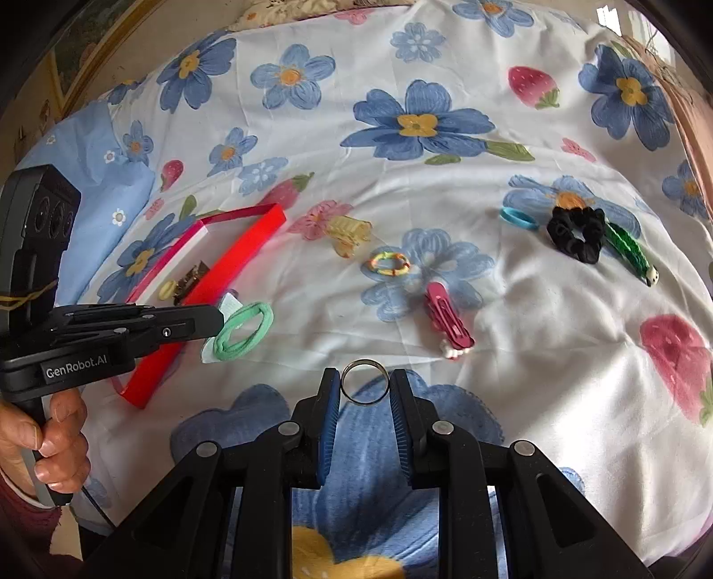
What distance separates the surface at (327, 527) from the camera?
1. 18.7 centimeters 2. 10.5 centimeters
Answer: 2
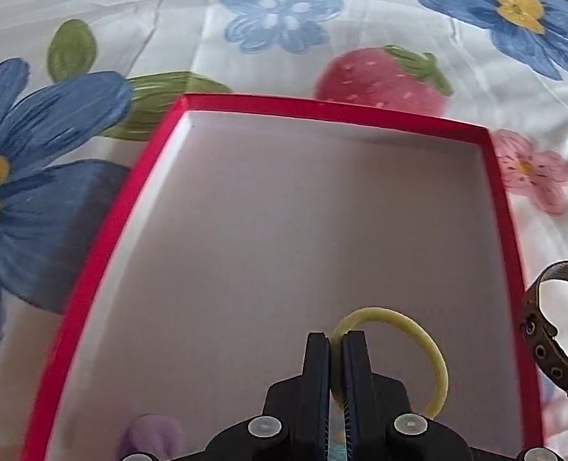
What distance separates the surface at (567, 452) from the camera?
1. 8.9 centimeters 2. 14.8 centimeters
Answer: 2
